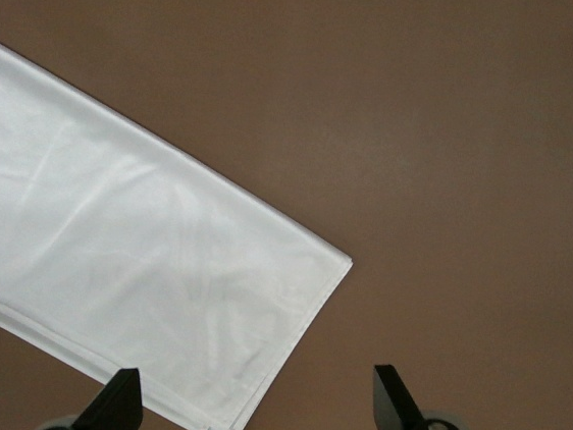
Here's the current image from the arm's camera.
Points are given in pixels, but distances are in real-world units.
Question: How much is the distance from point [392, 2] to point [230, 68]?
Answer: 24.3 centimetres

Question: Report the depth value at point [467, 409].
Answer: 60.0 centimetres

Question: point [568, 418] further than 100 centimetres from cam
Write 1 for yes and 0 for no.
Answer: 0

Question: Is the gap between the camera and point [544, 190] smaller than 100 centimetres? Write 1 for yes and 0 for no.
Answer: 1

